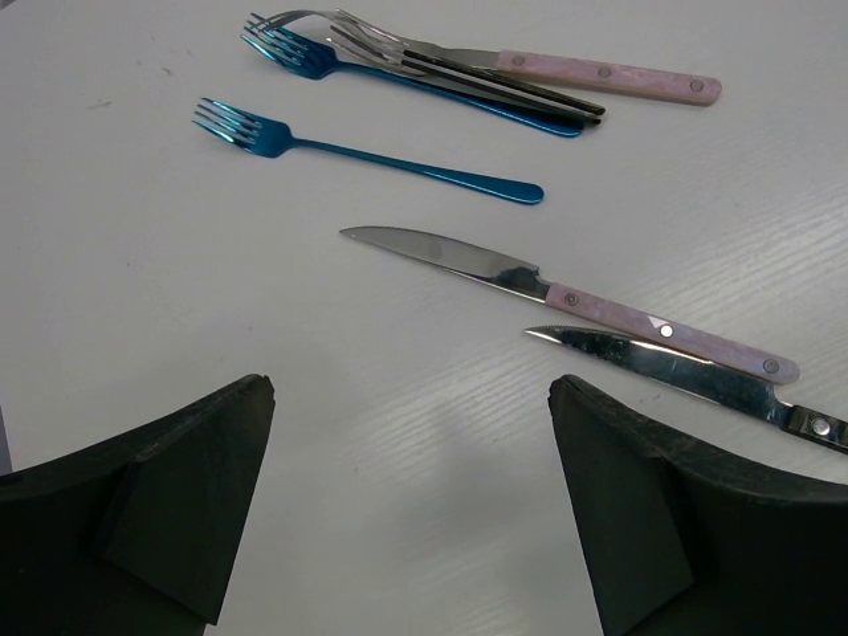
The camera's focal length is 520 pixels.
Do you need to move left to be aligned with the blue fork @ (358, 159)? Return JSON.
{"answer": true}

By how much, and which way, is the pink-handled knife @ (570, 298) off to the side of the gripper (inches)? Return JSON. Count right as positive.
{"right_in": 3}

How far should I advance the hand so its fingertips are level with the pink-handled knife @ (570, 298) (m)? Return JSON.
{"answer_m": 0.09}

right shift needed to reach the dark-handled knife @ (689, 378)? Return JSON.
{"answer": true}

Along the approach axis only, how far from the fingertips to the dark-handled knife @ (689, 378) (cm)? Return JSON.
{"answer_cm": 5}

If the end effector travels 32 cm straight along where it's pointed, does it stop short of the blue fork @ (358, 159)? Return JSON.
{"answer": false}

